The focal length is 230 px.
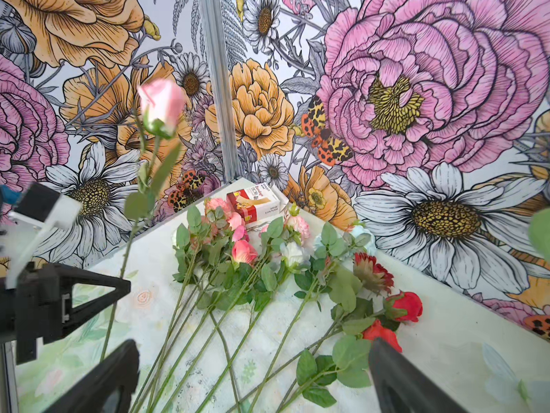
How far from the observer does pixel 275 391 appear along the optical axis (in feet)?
1.172

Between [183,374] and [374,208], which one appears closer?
[183,374]

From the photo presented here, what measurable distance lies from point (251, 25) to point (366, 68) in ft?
0.969

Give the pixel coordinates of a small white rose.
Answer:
[291, 252]

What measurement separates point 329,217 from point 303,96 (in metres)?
0.310

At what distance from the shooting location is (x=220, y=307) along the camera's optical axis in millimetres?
455

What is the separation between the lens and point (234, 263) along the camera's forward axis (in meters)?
0.508

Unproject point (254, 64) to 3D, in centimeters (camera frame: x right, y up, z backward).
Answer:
(-5.6, 33.9, -60.6)

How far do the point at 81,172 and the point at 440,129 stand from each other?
2.413ft

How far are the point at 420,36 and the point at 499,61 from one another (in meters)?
0.107

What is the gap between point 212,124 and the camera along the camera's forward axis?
2.382 feet

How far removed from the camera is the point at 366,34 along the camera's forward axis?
433 mm

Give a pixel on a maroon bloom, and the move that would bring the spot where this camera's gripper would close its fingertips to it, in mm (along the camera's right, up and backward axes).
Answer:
(371, 273), offset (194, -69, -377)

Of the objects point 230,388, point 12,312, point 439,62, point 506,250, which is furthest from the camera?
point 506,250

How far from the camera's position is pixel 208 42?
623mm

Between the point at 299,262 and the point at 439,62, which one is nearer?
the point at 439,62

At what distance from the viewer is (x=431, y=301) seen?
0.496 metres

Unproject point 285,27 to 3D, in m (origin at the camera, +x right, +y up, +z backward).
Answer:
(0.019, 0.354, -0.511)

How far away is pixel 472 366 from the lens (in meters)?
0.406
